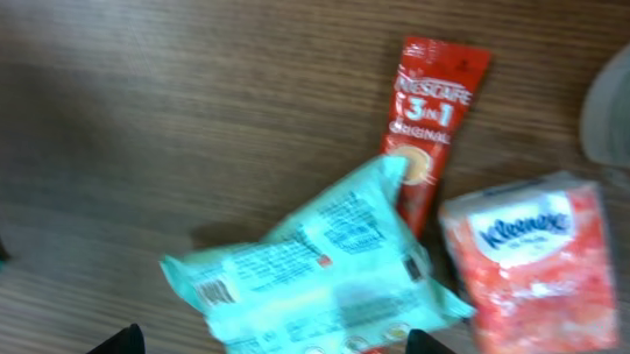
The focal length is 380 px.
Find the distance between the package @ (526, 238) and the camera.
about 0.148 m
Can you estimate how long the package @ (526, 238) is?
about 0.075 m
